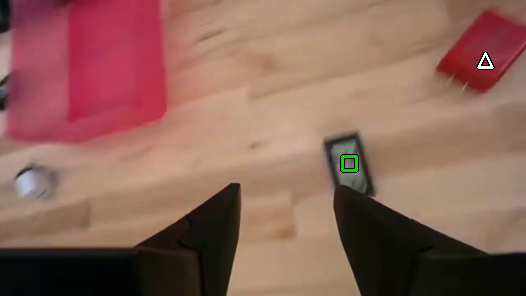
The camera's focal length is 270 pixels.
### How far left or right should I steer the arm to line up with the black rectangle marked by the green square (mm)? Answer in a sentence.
The lateral move that lines the hand up with the black rectangle marked by the green square is 72mm right.

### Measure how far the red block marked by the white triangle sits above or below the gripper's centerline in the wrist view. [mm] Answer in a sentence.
To line the gripper up with the red block marked by the white triangle in its own frame, it must move 48mm up.

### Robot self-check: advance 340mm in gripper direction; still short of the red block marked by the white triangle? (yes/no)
no

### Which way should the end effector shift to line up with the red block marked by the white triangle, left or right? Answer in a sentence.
To center on the red block marked by the white triangle, the arm must translate right.

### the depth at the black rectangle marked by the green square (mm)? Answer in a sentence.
In this image, the depth of the black rectangle marked by the green square is roughly 253mm.

